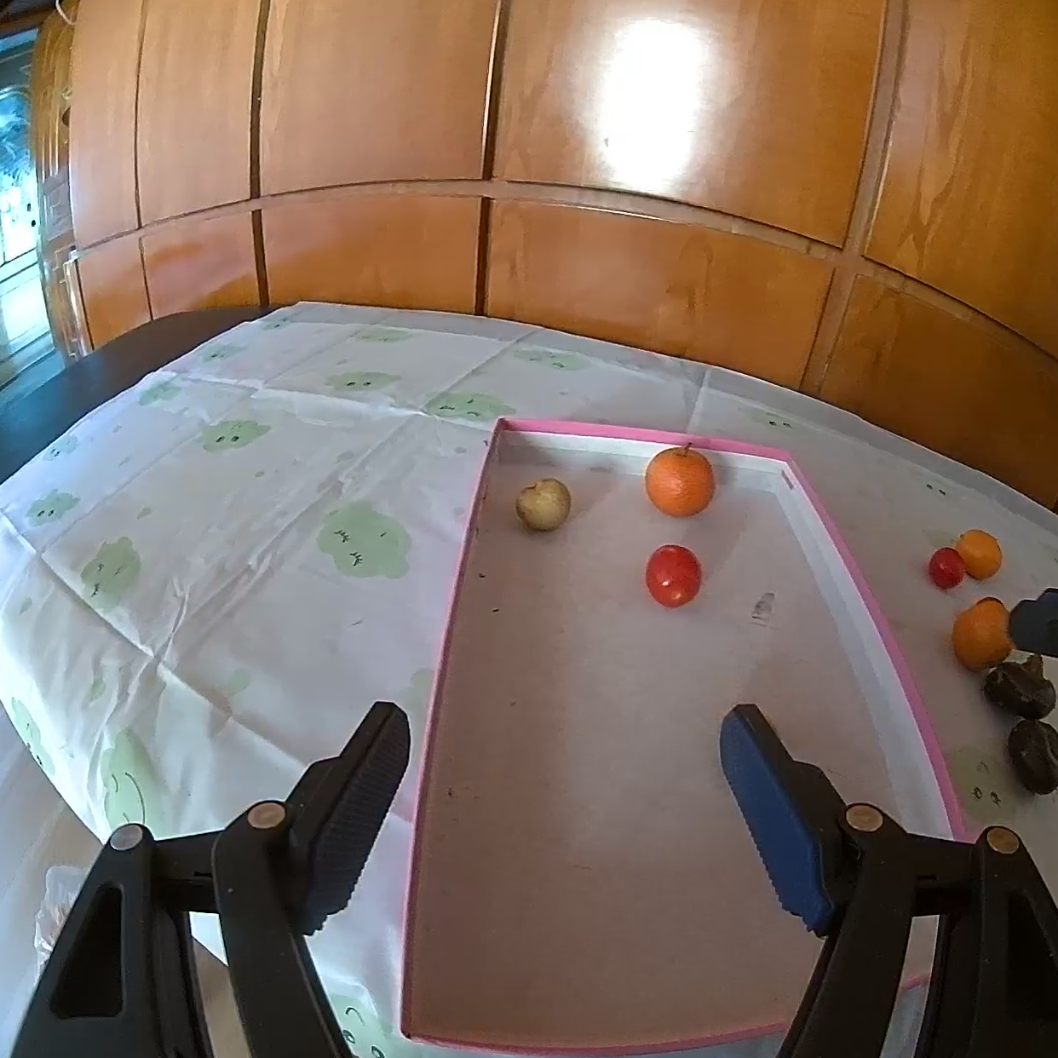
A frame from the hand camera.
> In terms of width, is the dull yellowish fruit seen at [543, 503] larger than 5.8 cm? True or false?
false
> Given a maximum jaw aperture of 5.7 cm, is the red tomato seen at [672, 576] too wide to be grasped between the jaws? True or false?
false
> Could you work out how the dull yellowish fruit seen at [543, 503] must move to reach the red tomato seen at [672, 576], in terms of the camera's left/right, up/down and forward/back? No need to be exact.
6 cm right; 3 cm down; 3 cm back
